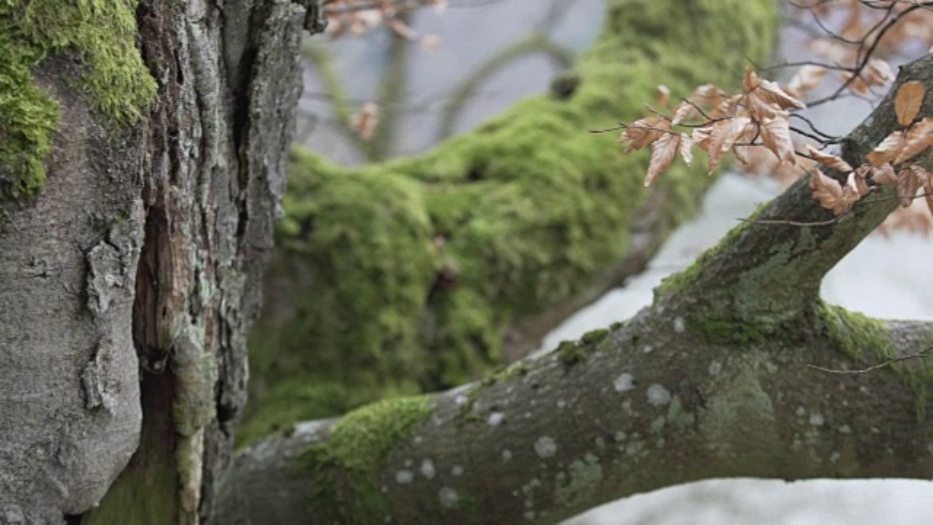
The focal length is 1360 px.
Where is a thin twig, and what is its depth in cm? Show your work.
Pixel: (875, 366)
Edges: (806, 366), (932, 349)
Span in the image = sqrt((932 - 806)^2 + (366 - 349)^2) = 127 px
Actual span ≈ 11.7 cm
Distance = focal length * actual span / span in the image = 1360 * 11.7 / 127 = 125.3 cm
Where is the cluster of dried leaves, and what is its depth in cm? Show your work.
Pixel: (773, 134)
Edges: (627, 126), (930, 155)
Span in the image = sqrt((930 - 627)^2 + (155 - 126)^2) = 304 px
Actual span ≈ 24.9 cm
Distance = focal length * actual span / span in the image = 1360 * 24.9 / 304 = 111.4 cm
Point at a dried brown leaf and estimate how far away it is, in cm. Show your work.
Pixel: (725, 137)
Edges: (710, 174), (741, 117)
Span in the image = sqrt((741 - 710)^2 + (174 - 117)^2) = 65 px
Actual span ≈ 5.2 cm
Distance = focal length * actual span / span in the image = 1360 * 5.2 / 65 = 108.8 cm
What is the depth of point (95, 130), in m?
1.072
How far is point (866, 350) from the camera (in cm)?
130.8
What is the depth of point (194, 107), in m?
1.169
